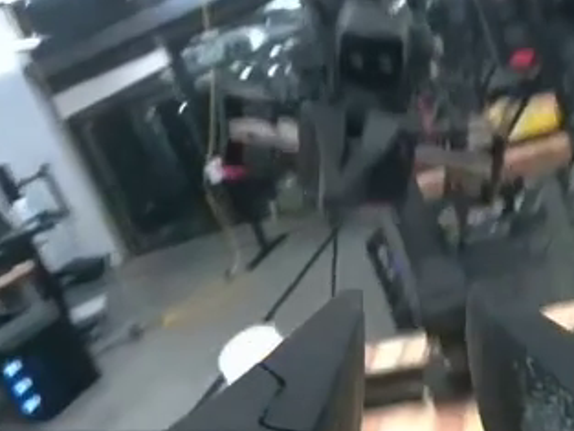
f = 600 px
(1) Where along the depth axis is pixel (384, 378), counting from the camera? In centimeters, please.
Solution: 89 cm.
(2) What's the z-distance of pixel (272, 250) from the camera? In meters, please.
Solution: 5.34 m.
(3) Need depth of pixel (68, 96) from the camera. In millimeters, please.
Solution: 5592 mm.
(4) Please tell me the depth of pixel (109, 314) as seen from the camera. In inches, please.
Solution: 210 in.
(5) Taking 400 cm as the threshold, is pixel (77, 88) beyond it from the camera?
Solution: Yes.
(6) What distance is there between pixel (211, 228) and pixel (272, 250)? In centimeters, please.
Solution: 69 cm.
